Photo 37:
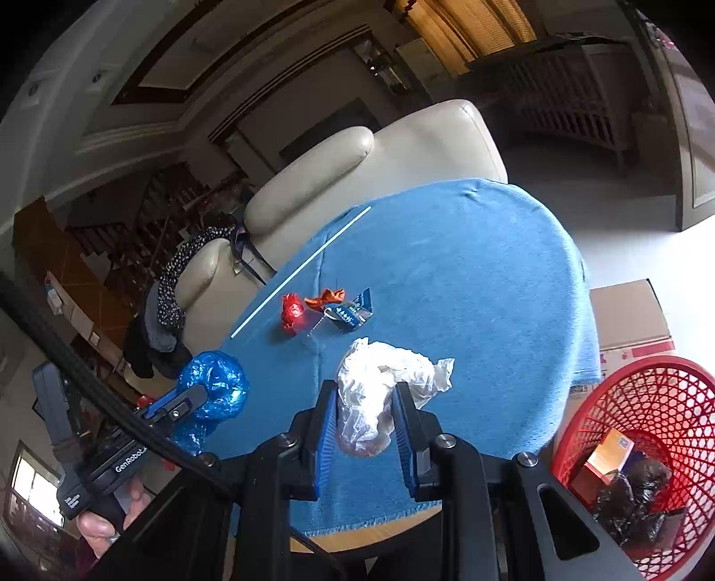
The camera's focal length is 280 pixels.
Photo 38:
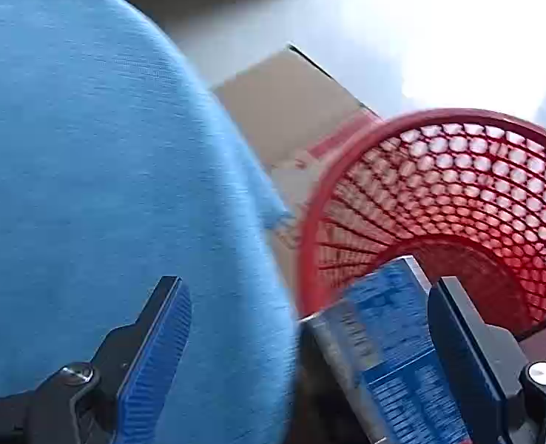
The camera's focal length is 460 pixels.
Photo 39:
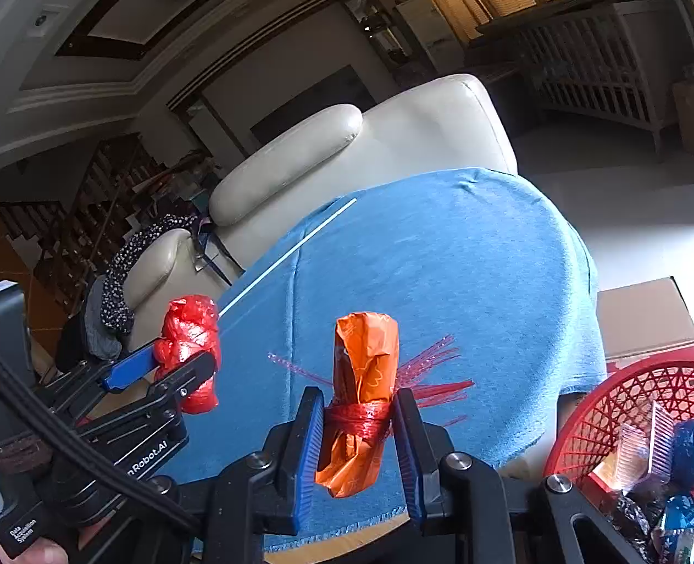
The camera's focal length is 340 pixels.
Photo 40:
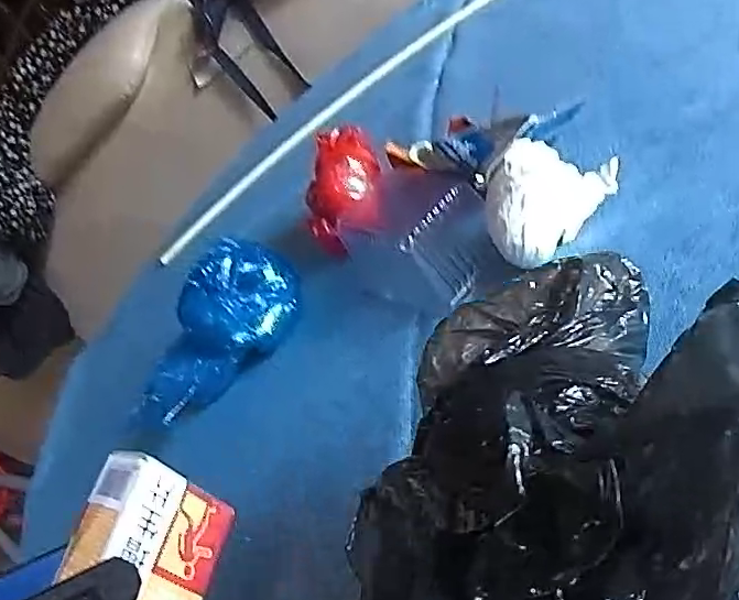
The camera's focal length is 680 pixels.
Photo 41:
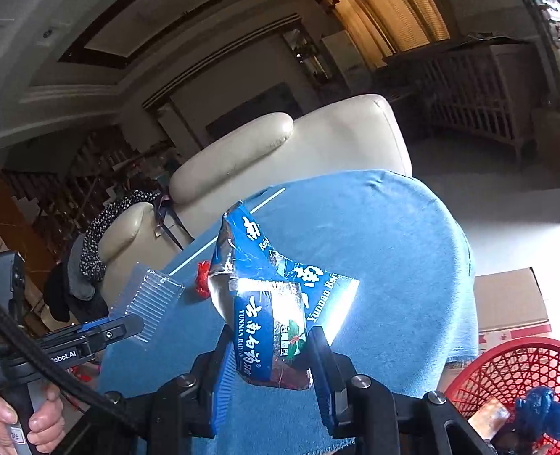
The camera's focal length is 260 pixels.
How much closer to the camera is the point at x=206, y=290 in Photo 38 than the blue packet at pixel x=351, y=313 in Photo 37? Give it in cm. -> 21.3 cm
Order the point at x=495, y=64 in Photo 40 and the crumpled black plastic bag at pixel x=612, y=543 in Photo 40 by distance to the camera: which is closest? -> The crumpled black plastic bag at pixel x=612, y=543 in Photo 40
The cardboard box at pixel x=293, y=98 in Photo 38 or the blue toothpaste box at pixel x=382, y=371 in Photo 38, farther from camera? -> The cardboard box
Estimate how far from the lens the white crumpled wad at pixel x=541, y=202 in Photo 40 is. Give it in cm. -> 26.5 cm
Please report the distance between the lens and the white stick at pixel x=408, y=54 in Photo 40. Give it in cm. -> 64.3 cm
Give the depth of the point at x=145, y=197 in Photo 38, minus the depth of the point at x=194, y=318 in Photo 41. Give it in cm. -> -24.5 cm
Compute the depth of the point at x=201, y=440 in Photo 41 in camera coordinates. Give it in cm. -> 22.6 cm
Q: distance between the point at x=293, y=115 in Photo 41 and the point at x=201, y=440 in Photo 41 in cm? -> 492.8 cm
